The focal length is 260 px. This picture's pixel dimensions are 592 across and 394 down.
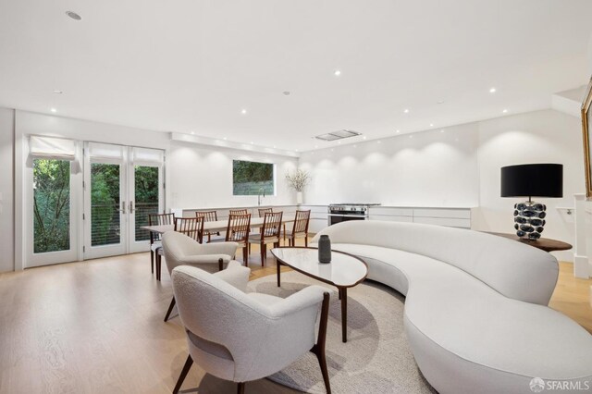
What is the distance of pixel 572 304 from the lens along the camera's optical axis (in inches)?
112

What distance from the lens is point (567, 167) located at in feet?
14.7

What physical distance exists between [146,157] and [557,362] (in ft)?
21.8

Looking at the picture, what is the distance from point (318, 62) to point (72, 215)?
524 centimetres

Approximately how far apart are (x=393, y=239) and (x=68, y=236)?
5786 millimetres

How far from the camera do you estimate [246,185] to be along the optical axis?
25.4ft

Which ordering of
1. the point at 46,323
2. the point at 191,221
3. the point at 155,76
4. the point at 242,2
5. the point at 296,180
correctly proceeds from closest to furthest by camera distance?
1. the point at 242,2
2. the point at 46,323
3. the point at 155,76
4. the point at 191,221
5. the point at 296,180

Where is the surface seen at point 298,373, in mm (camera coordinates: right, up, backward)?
(16, -1202, -1790)

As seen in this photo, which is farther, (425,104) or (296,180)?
(296,180)

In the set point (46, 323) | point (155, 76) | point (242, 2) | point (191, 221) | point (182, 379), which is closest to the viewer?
point (182, 379)

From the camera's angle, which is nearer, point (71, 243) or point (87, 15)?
point (87, 15)

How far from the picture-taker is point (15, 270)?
4.43 meters

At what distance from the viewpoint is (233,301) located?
1254 millimetres

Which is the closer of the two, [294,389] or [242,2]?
[294,389]

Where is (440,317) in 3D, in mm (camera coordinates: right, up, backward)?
(905, -754, -1641)

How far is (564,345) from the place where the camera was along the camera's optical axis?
4.34 feet

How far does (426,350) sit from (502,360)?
0.34 m

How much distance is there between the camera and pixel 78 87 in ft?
11.8

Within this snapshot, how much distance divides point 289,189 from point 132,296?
609 cm

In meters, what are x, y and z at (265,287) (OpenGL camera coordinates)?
(-0.39, -1.18, -3.45)

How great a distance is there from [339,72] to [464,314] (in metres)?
2.84

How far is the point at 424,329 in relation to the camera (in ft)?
5.01

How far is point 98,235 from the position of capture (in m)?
5.23
